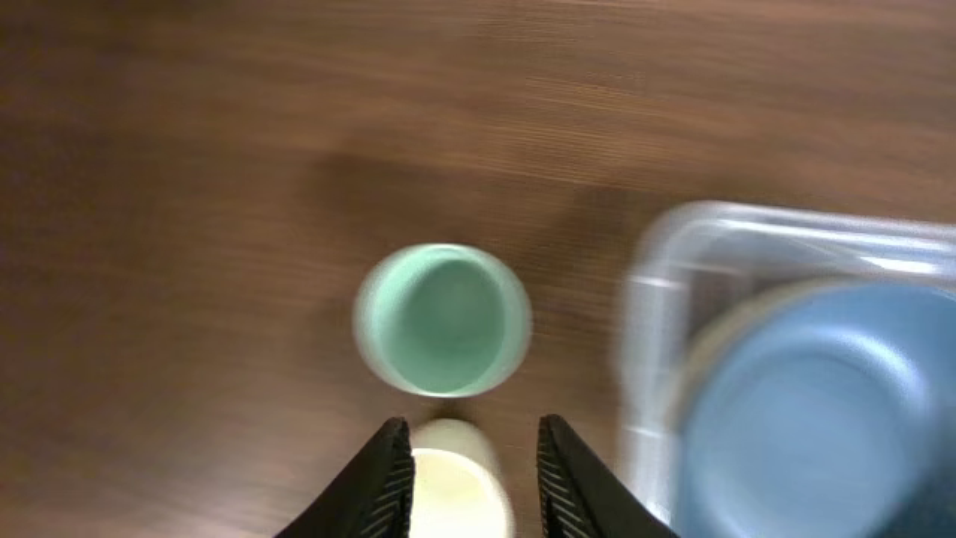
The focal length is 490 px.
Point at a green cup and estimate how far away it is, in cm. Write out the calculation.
Position in the image: (442, 311)
Endpoints: (354, 320), (529, 320)
Size in pixels = 529 - 354 = 175 px
Real size ≈ 11.8 cm
Depth = focal length * real size / size in pixels = 490 * 11.8 / 175 = 33.0 cm
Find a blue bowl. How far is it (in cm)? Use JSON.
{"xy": [817, 428], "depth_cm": 28.1}
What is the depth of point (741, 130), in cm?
31.1
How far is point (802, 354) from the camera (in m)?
0.276
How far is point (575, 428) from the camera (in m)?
0.318
